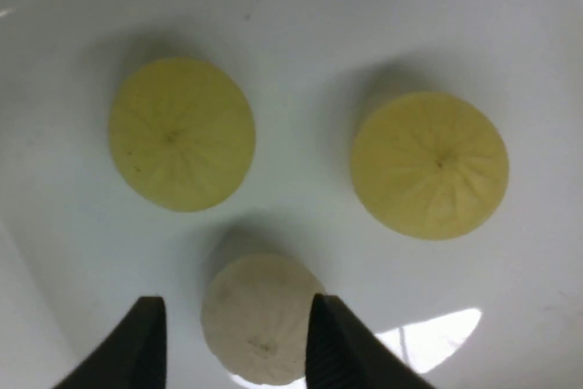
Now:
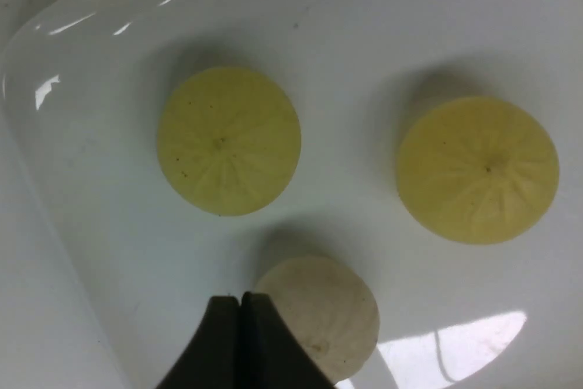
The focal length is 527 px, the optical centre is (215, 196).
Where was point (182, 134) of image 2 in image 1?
[131, 127]
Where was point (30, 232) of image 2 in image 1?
out of view
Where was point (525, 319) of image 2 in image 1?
[480, 316]
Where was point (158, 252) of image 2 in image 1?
[110, 252]
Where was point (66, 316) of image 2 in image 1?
[12, 320]
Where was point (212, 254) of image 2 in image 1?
[166, 252]
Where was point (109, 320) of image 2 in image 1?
[58, 323]
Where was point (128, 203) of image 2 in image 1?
[78, 200]
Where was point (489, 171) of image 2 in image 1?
[441, 166]
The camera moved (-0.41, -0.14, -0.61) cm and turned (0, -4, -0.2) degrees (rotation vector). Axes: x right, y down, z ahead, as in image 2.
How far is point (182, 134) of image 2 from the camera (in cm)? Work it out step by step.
In image 1: (131, 127)
Lens distortion: small
Corrected for the turn = (131, 127) rotated by (0, 4, 0.2) degrees = (169, 127)
Disparity in x = 169 - 182 = -13 px
Pixels from centre = 169 - 215 = -46 px
Depth = (focal length · move right - pixels from centre · move ahead) / disparity = (527 · (-0.41) - (-46) · (-0.61)) / (-13) = (-216.07 - 28.06) / (-13) = -244.13 / (-13) = 18.8 cm
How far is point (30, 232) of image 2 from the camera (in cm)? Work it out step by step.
In image 1: out of view, so can't triangulate
Depth ≈ 23.8 cm
